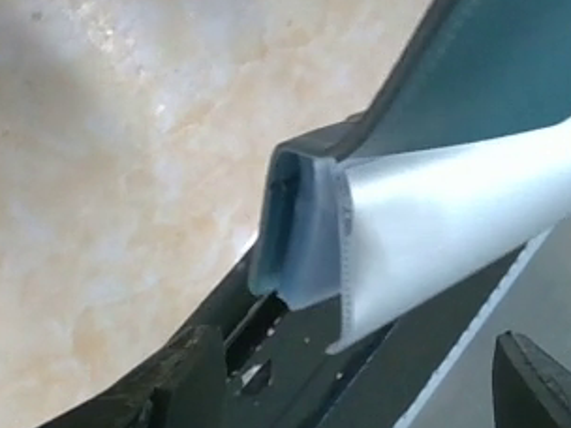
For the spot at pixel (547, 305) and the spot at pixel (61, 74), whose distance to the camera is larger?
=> Checking the spot at pixel (547, 305) against the spot at pixel (61, 74), the farther from the camera turns out to be the spot at pixel (547, 305).
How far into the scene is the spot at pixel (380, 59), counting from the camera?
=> The spot at pixel (380, 59) is at a depth of 15.5 inches.
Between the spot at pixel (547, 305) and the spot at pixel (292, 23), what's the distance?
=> Measured in 3D, the distance from the spot at pixel (547, 305) to the spot at pixel (292, 23) is 11.1 inches.
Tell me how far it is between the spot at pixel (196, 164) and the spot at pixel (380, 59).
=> Going straight from the spot at pixel (196, 164) to the spot at pixel (380, 59) covers 4.4 inches.
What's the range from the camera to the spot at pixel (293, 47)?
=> The camera sees the spot at pixel (293, 47) at a depth of 14.1 inches.
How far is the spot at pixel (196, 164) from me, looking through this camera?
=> Judging by eye, the spot at pixel (196, 164) is 13.4 inches from the camera.
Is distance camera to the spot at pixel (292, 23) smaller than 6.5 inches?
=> Nope.
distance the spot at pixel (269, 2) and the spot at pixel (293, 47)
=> The Euclidean distance from the spot at pixel (269, 2) to the spot at pixel (293, 47) measures 0.9 inches.
